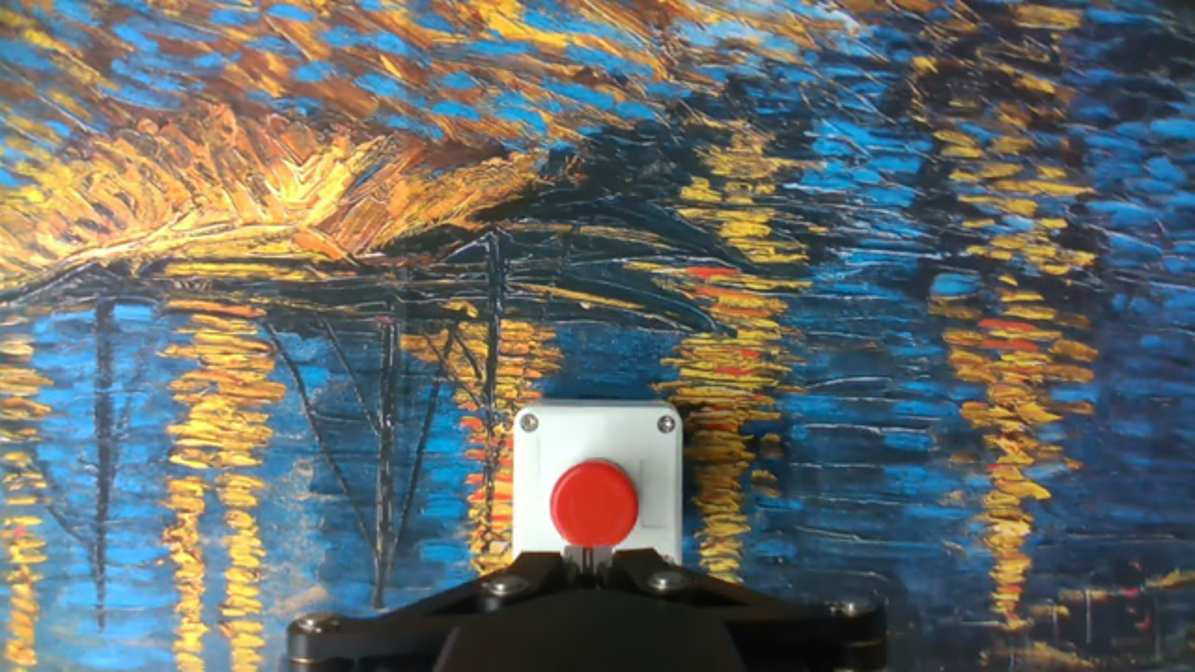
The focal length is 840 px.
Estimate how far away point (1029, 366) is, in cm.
38.6
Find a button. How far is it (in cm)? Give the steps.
Location: (596, 499)
Edges: (549, 504), (637, 504)
Span in the image = 637 - 549 = 88 px
Physical span ≈ 3.2 cm
Distance = focal length · physical span / span in the image = 840 · 3.2 / 88 = 30.5 cm
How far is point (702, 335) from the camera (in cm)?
39.0
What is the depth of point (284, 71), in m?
0.394
